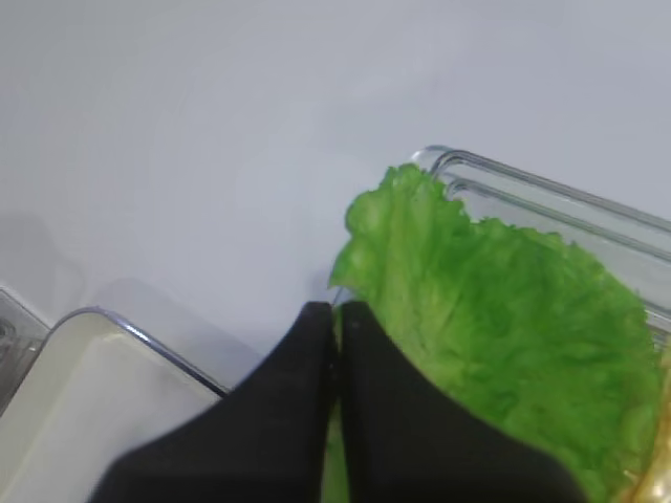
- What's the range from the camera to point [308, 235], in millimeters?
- 285 mm
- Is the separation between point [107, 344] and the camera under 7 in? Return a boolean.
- false
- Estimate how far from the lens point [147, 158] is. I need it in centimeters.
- 34 cm
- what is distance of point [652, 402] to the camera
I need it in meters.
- 0.18 m
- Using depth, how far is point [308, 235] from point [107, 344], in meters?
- 0.14 m
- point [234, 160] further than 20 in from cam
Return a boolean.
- false
